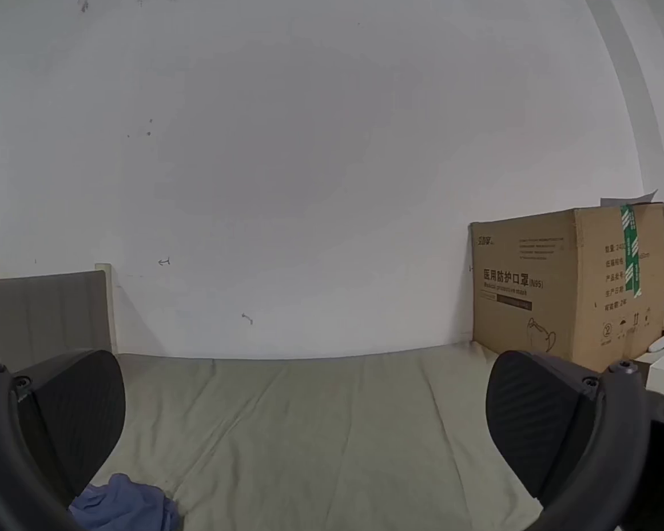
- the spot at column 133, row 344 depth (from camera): 1185 millimetres
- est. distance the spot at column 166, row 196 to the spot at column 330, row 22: 1082 millimetres
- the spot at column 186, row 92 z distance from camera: 1148 millimetres
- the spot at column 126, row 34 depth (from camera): 1083 millimetres
